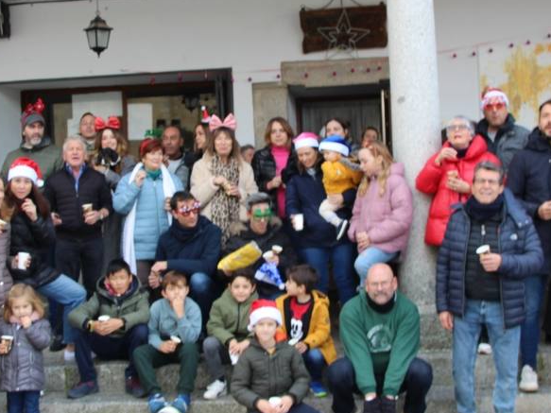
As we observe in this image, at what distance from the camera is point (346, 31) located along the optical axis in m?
8.58

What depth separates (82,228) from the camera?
6.23 meters

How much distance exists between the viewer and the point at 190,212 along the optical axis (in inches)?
236

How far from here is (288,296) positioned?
5527mm

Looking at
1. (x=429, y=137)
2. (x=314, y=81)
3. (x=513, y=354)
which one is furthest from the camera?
(x=314, y=81)

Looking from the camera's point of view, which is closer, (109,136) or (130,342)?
(130,342)

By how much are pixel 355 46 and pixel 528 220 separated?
4.11 m

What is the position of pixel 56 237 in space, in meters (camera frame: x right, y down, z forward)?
(-1.60, 0.23, 6.12)

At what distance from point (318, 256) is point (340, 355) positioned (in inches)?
29.6

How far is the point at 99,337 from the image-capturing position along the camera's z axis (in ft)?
18.7

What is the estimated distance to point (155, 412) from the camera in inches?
208

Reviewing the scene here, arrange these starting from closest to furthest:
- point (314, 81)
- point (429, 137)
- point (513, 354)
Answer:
point (513, 354) → point (429, 137) → point (314, 81)

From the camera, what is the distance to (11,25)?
8.93 m

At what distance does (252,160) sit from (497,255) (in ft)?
8.77

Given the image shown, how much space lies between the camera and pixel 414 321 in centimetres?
504

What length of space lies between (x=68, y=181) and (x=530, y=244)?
132 inches

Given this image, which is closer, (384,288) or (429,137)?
(384,288)

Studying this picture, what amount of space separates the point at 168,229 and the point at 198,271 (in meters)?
0.46

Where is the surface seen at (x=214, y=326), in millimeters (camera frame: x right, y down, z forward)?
(-404, 789, 5535)

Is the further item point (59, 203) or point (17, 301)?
point (59, 203)

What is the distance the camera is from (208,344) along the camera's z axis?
546 centimetres

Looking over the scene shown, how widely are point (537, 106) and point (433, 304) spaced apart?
3.46 m

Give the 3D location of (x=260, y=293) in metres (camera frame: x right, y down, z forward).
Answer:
(-0.11, 0.60, 5.83)
